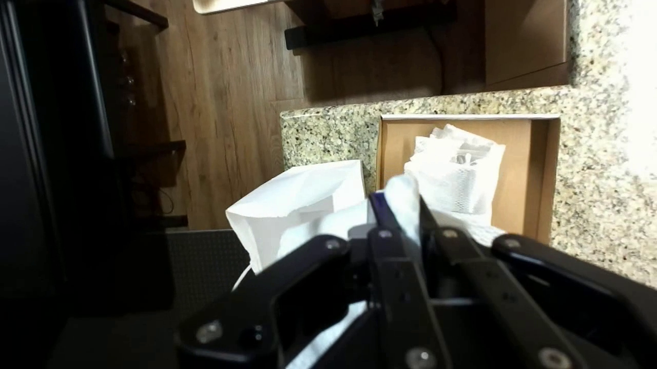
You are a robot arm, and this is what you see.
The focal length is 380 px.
The camera sees the surface at (406, 46) at a depth of 5.1 ft.
Between the surface at (549, 234) and the surface at (132, 41), the one lying at greater depth is the surface at (132, 41).
When the surface at (636, 113) and the surface at (191, 52) are compared by distance to the camera, the closer is the surface at (636, 113).
Ranking the surface at (473, 162) and the surface at (237, 61) by depth, the farther comes out as the surface at (237, 61).
The surface at (549, 234) and the surface at (132, 41) are 6.1 ft apart.
